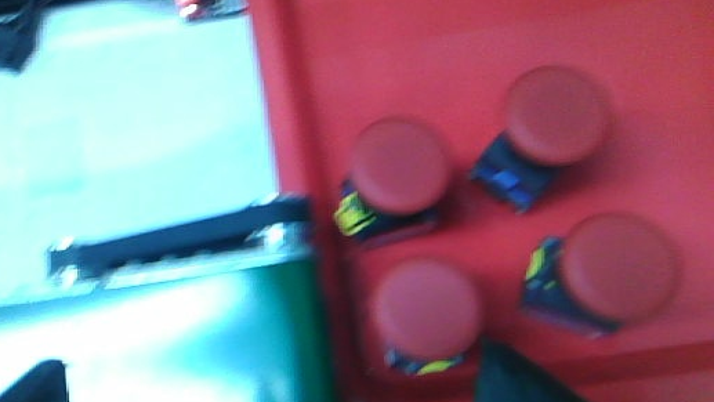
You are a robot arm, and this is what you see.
**will need to grip the red button near (402, 169), how wide is it
Reply in plain English.**
The real-world width of the red button near (402, 169) is close to 3.6 centimetres.

